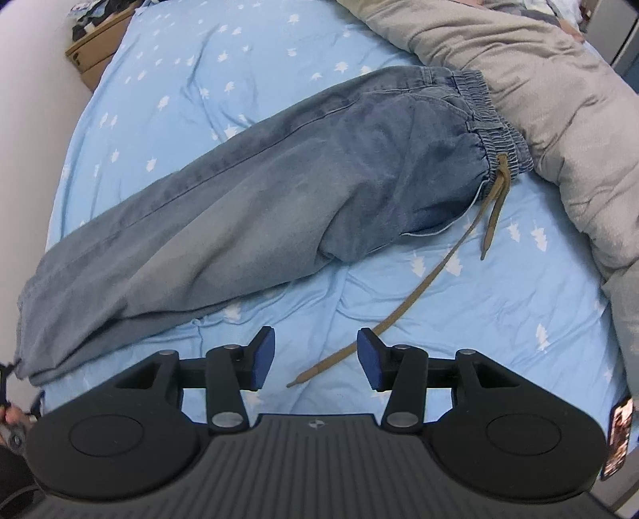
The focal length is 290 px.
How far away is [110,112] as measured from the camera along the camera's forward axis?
1.582ft

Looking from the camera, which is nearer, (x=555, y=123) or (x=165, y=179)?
(x=555, y=123)

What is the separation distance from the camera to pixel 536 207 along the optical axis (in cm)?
34.4

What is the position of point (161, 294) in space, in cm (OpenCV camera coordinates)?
(-17.8, 3.3, 31.5)

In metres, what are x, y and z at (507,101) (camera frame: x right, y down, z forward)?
(0.278, -0.238, 0.322)

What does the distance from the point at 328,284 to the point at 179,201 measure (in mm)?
236

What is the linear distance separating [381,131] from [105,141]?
1.695 ft

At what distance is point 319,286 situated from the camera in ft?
1.122

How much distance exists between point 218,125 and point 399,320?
0.387 meters

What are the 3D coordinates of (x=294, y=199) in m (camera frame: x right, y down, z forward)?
(-0.023, -0.073, 0.324)

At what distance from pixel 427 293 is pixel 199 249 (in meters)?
0.263

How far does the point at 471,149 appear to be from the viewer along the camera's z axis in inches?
11.67

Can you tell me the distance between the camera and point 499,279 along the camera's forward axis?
1.074 ft

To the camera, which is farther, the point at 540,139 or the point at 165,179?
the point at 165,179

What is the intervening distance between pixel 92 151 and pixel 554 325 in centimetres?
84.0

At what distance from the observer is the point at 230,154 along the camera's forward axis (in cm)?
38.8

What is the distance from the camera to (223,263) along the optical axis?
318 mm

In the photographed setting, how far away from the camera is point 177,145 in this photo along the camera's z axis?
1.387 ft

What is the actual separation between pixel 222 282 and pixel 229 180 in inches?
5.76

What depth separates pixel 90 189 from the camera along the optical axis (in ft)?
1.377

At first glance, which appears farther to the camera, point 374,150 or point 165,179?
point 165,179
